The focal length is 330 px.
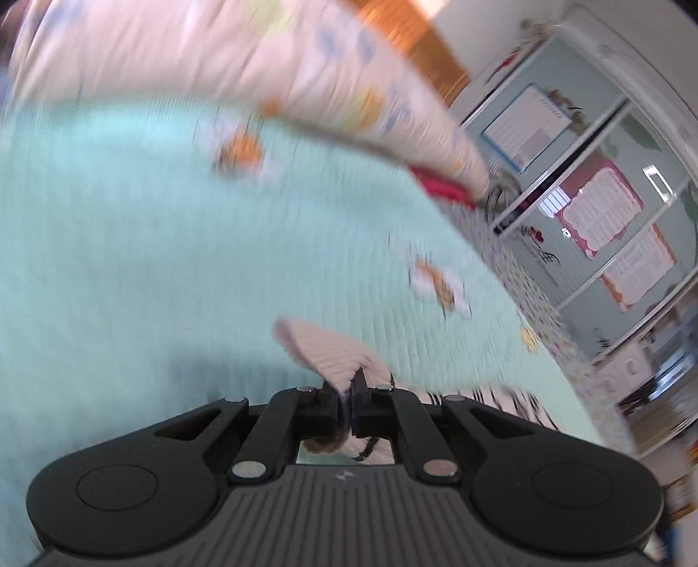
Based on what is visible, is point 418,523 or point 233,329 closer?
point 418,523

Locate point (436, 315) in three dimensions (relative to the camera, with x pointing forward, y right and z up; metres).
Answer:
(0.424, 0.124, -0.027)

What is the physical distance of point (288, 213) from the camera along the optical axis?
0.352 metres

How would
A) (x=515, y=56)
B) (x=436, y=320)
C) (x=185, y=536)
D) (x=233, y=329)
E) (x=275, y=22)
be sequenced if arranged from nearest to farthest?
(x=185, y=536) < (x=233, y=329) < (x=275, y=22) < (x=436, y=320) < (x=515, y=56)

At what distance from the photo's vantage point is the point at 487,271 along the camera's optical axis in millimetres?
748

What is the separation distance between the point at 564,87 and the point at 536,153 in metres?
0.607

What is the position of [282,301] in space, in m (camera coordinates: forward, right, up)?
(0.272, -0.051, -0.005)

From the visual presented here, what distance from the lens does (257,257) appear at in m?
0.285

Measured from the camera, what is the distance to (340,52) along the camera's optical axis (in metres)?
0.365

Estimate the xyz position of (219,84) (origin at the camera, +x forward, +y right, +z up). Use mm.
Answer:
(279, -134, 229)

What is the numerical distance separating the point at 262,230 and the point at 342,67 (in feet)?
0.910

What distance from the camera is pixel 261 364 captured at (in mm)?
221

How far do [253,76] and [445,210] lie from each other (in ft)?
2.482

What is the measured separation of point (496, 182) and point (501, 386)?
2.058m

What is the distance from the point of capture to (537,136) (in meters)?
1.777

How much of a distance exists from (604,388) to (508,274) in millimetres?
901

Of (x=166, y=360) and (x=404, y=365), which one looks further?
(x=404, y=365)

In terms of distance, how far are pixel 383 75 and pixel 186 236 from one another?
430 millimetres

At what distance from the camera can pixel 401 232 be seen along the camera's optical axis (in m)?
0.517

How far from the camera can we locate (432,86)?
1.216m

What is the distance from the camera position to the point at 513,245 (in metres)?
2.088

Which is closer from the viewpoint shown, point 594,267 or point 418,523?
point 418,523

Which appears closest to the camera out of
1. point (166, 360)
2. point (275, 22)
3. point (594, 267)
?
point (166, 360)
